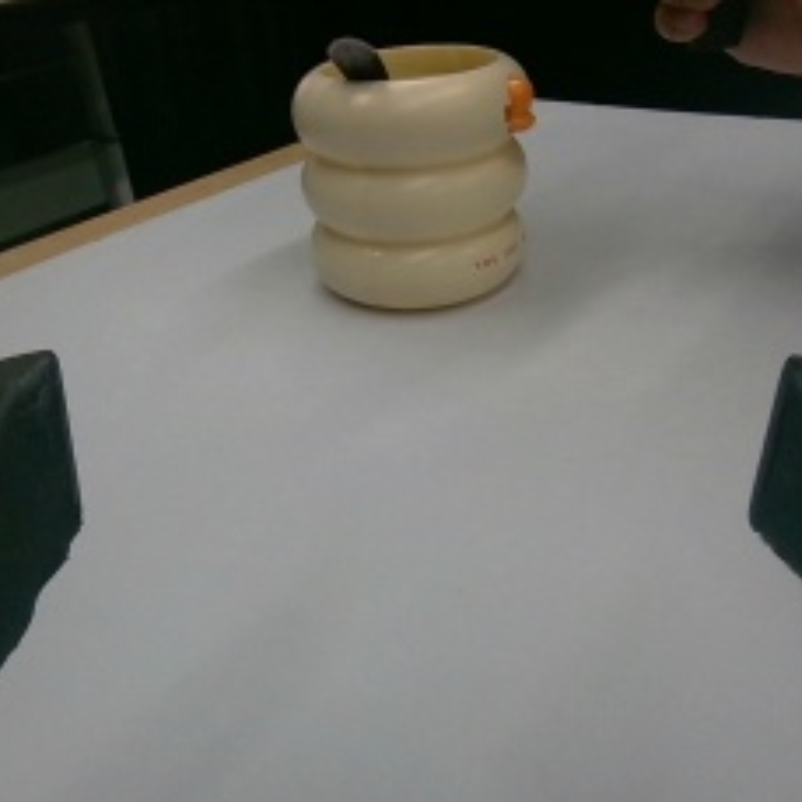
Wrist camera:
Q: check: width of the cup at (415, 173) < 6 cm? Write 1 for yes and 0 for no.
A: 0
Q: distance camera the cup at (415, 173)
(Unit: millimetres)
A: I'd say 314 mm.
